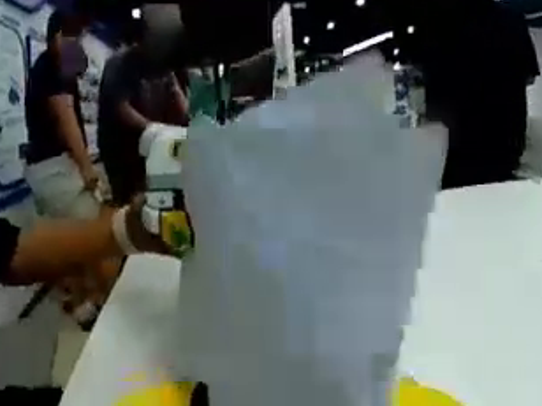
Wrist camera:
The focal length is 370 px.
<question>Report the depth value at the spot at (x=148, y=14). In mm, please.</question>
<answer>1640 millimetres</answer>
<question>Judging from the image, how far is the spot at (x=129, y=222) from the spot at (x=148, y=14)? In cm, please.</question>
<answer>161.3 centimetres</answer>
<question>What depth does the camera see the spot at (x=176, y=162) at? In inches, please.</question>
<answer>14.8 inches</answer>
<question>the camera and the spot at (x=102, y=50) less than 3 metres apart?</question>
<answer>no</answer>
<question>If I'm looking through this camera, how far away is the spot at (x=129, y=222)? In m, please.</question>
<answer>0.441 metres</answer>
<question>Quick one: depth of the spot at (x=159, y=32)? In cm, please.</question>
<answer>167.1 centimetres</answer>
